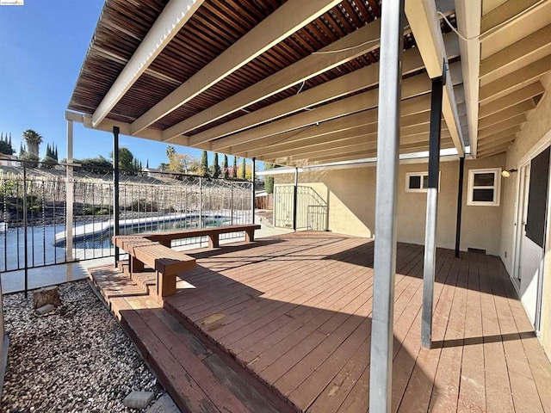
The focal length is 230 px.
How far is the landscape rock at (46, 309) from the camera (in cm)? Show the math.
Edges: (36, 313), (54, 306)
True span ≈ 23.9 cm
Span in the image = sqrt((54 - 36)^2 + (313 - 306)^2) = 19 px
Depth = focal length * true span / span in the image = 230 * 23.9 / 19 = 289.3 cm
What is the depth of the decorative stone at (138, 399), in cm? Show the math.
Edges: (123, 399), (152, 400)
True span ≈ 20.8 cm
Span in the image = sqrt((152 - 123)^2 + (400 - 399)^2) = 29 px
Depth = focal length * true span / span in the image = 230 * 20.8 / 29 = 165.0 cm
